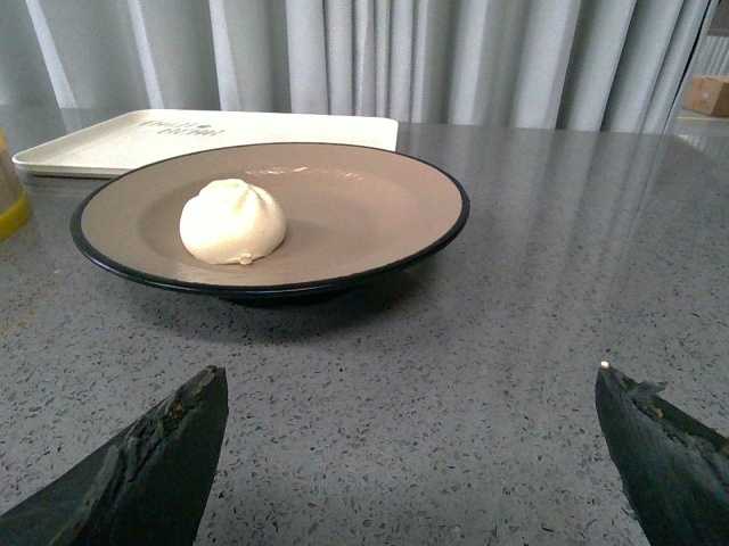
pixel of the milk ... Not in this picture
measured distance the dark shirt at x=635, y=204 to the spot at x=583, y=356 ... Not found
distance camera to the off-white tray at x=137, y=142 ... 558mm
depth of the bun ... 231mm
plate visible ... YES
